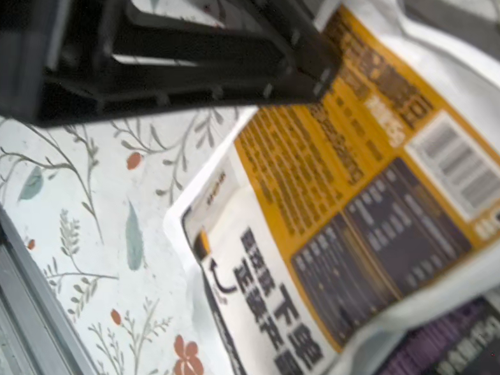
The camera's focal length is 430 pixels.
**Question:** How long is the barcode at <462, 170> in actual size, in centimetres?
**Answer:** 2.3 cm

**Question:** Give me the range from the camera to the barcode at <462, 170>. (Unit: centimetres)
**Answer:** 10.2 cm

